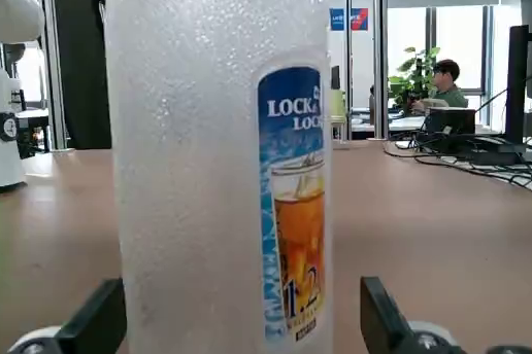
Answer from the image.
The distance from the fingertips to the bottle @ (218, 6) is 4.0 in.
